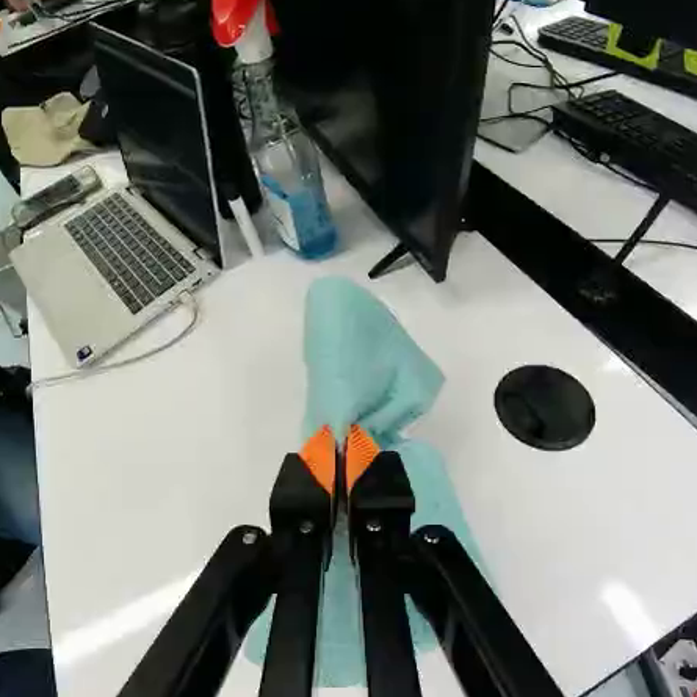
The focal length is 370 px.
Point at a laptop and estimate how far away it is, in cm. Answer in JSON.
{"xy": [115, 263], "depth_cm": 54.3}
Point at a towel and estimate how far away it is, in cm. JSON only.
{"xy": [373, 381], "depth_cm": 19.5}
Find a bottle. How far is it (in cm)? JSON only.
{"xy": [282, 151], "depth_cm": 39.8}
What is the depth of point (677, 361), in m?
0.404
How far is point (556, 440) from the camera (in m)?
0.342
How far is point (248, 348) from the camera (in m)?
0.450
